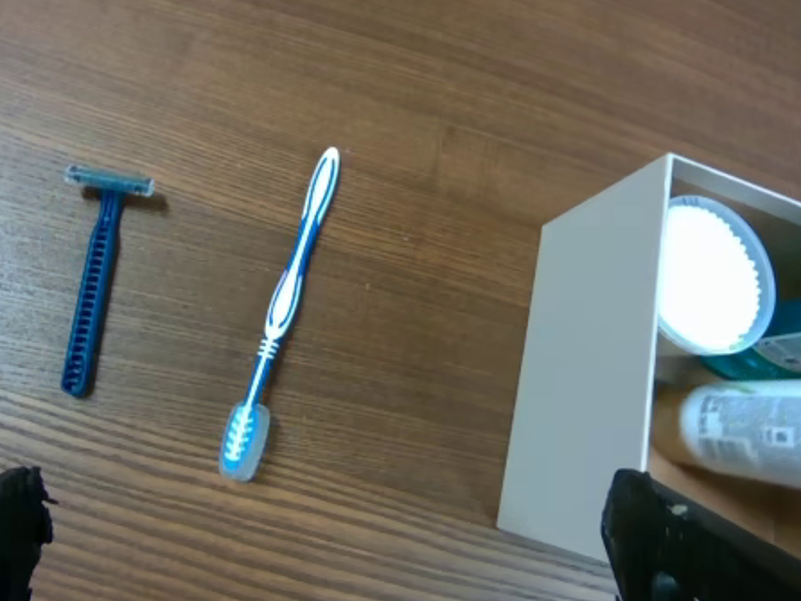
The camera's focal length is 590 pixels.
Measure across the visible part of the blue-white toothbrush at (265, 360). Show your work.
Real size: about 17.8 cm
Edges: (234, 477), (320, 158)
Apparent size = sqrt((320 - 234)^2 + (477 - 158)^2) = 330 px
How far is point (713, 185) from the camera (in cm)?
27.5
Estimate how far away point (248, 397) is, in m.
0.28
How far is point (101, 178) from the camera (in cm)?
29.3
